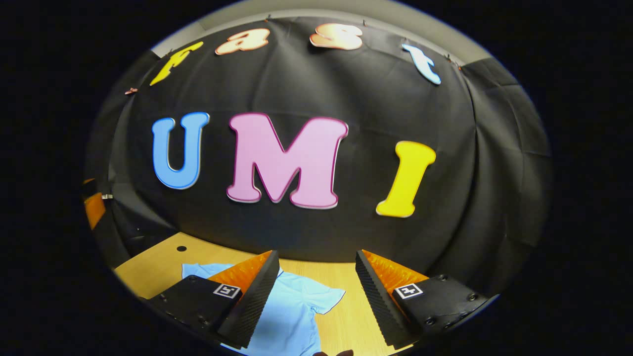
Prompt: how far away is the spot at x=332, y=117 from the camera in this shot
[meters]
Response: 0.423 meters

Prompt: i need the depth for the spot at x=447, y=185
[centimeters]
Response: 50.0 centimeters

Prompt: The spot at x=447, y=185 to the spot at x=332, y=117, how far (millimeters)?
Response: 559 millimeters

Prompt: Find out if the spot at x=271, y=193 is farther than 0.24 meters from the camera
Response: Yep

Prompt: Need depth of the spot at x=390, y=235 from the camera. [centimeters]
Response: 55.3 centimeters

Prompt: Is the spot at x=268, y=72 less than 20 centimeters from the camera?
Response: Nope

